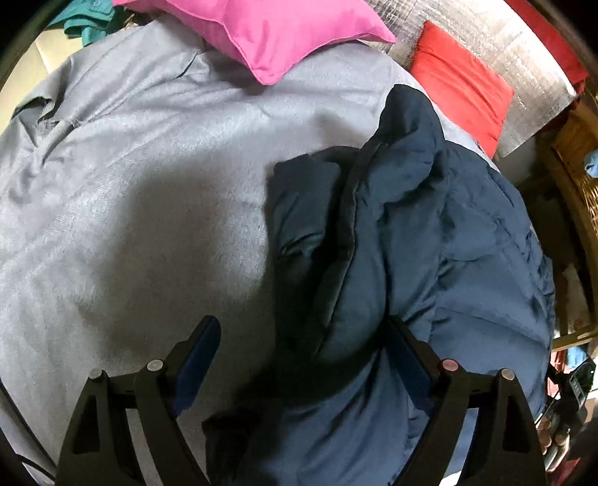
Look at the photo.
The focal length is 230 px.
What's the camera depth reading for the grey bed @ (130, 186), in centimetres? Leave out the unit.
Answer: 14.2
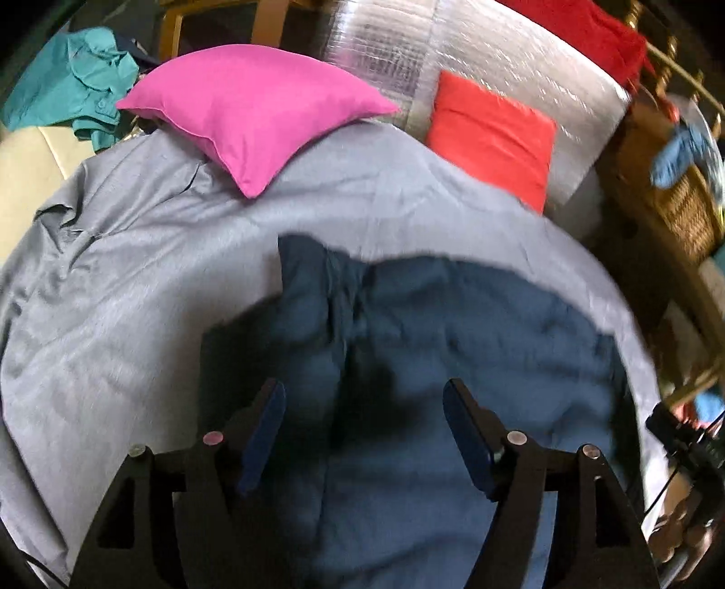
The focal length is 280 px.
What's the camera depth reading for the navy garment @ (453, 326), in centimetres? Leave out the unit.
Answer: 18.3
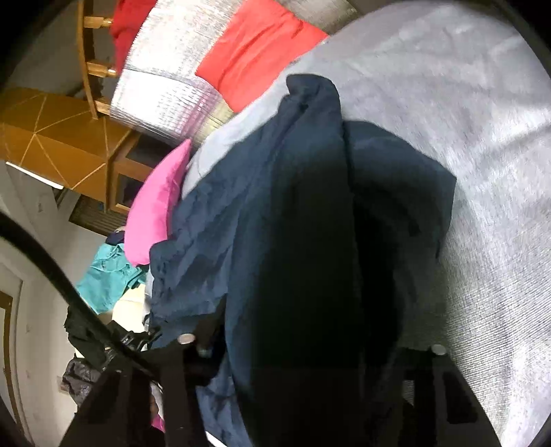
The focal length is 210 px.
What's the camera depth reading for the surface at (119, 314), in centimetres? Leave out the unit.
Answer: 67.3
